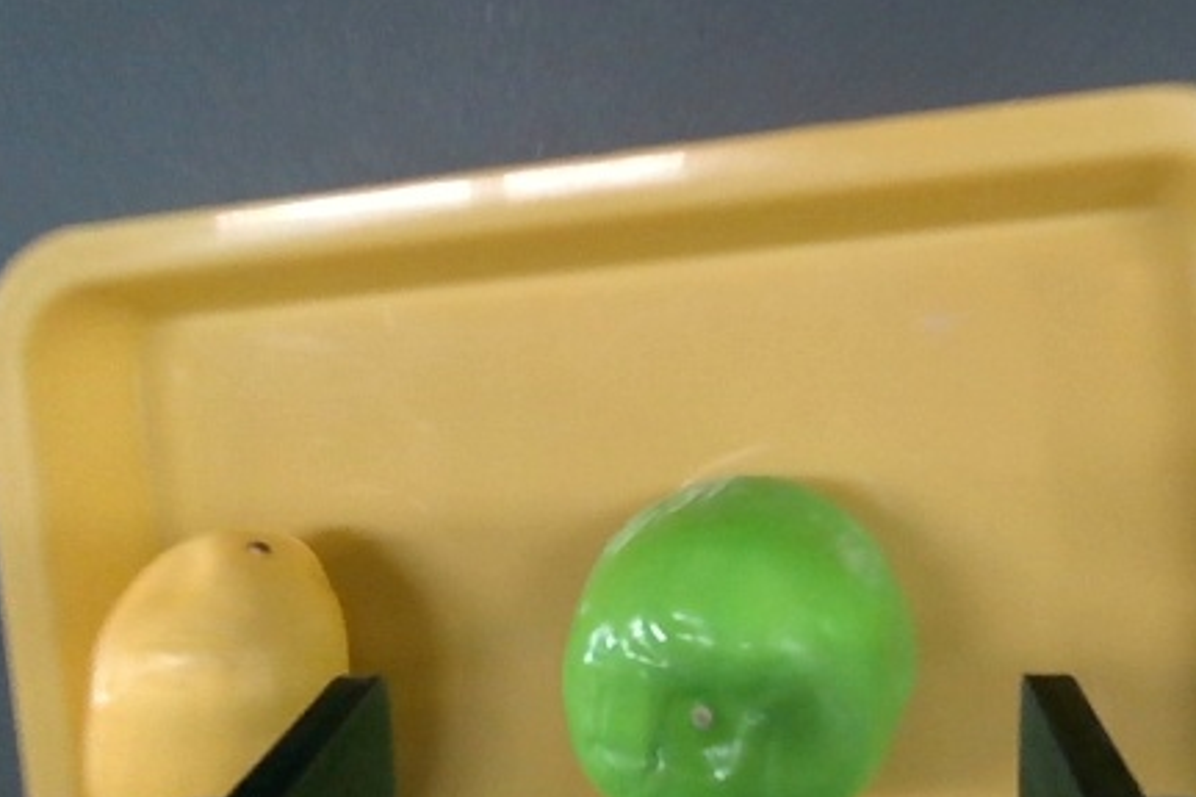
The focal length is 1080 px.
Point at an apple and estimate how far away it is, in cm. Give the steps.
Location: (737, 662)
Endpoints: (582, 594), (895, 733)
Span in the image = sqrt((895 - 582)^2 + (733 - 594)^2) = 342 px
Physical span ≈ 6.8 cm
Depth = focal length * physical span / span in the image = 1080 * 6.8 / 342 = 21.5 cm
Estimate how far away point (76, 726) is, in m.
0.260
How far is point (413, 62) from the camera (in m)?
0.273
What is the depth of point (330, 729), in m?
0.132
